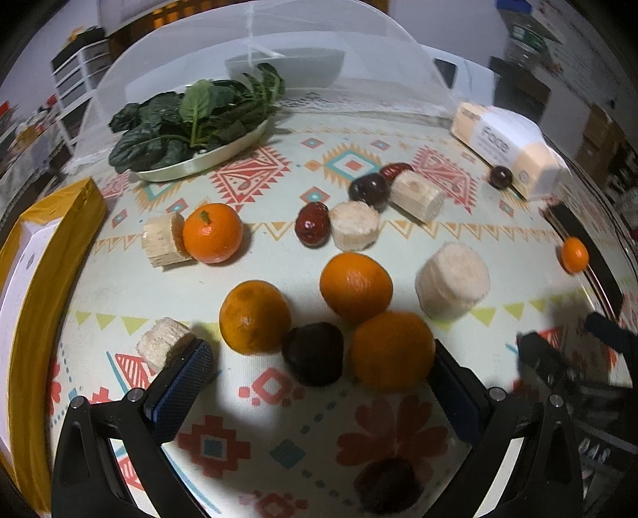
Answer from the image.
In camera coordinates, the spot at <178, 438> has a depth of 86 mm.
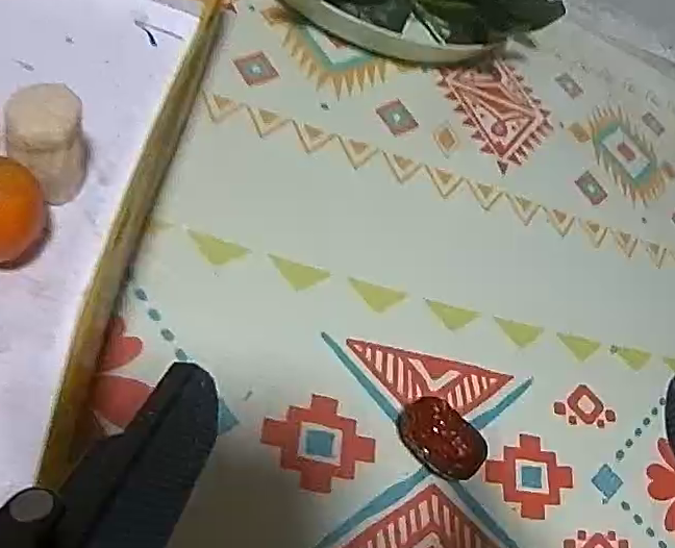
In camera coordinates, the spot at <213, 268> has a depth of 227 mm.
